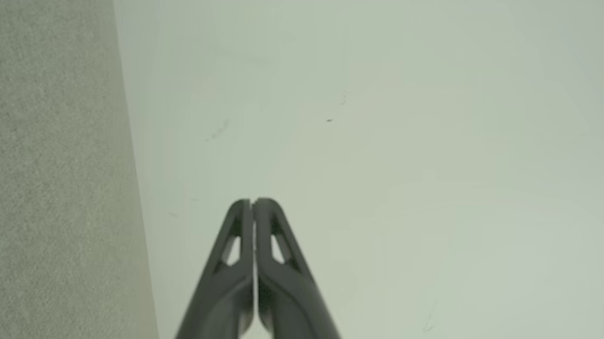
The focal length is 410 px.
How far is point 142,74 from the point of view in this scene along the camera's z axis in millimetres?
561

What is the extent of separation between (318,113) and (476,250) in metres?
0.393

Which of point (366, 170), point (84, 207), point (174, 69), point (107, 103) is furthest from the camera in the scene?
point (366, 170)

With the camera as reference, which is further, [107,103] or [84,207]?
[107,103]

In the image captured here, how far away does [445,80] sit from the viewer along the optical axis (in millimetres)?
625

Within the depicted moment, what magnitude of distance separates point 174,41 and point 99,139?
296 millimetres

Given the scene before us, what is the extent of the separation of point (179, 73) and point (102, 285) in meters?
0.358

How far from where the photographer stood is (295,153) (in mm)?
659

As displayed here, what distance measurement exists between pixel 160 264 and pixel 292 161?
12.60 inches

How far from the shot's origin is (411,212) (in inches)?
28.43

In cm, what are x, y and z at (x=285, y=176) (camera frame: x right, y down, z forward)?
(-2.7, 1.2, 67.6)

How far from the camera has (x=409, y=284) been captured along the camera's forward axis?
796 mm

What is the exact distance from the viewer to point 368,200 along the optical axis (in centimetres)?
70.7

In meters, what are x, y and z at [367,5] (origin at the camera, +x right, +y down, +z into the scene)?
(0.088, -0.222, 0.570)

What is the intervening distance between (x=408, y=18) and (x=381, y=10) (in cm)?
3.9

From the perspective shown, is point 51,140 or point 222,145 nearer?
point 51,140

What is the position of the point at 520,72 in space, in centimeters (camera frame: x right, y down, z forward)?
(31.2, -14.0, 62.8)

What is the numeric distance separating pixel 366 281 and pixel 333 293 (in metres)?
0.066

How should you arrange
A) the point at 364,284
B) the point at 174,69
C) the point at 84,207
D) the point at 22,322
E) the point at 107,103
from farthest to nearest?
the point at 364,284, the point at 174,69, the point at 107,103, the point at 84,207, the point at 22,322

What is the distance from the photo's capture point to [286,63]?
1.939 ft

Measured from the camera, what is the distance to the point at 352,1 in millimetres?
565

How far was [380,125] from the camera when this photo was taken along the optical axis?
65.0 cm
